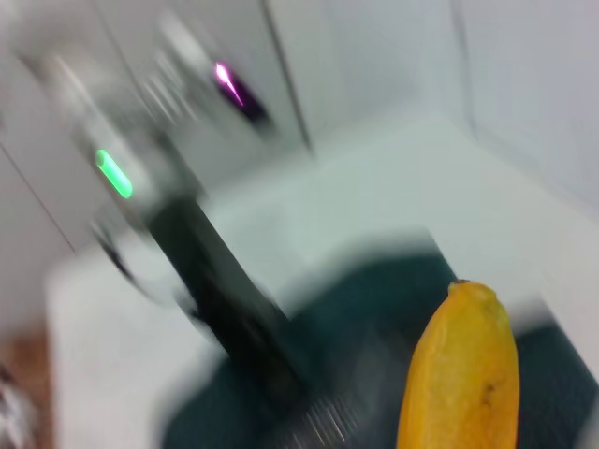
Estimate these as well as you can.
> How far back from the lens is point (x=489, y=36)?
61.9 cm.
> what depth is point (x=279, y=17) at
131.7 cm.
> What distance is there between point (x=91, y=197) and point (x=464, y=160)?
112.7 cm.
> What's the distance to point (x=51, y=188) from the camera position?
152.2 cm.
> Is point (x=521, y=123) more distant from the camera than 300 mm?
Yes.
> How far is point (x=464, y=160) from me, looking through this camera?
77.2 cm.
